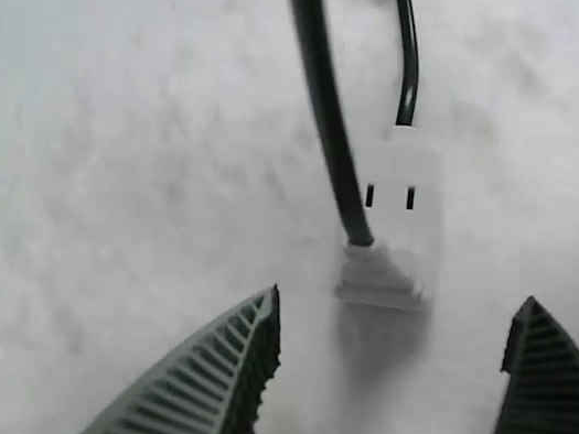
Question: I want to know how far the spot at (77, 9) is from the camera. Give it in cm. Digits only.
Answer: 18.6

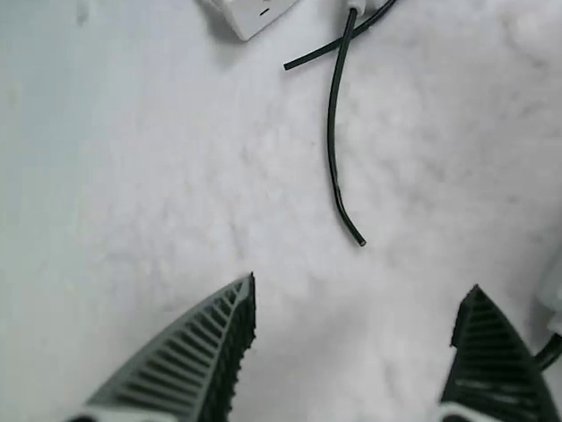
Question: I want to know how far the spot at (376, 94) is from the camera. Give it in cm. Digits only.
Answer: 18.7

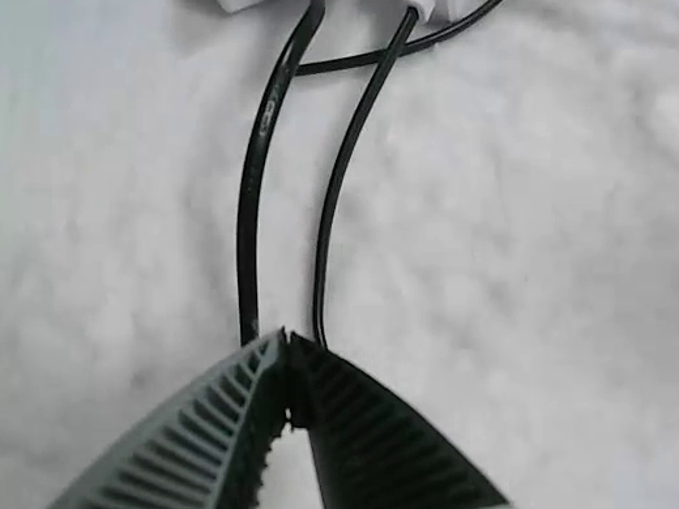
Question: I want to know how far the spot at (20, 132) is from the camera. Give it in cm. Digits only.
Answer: 17.4

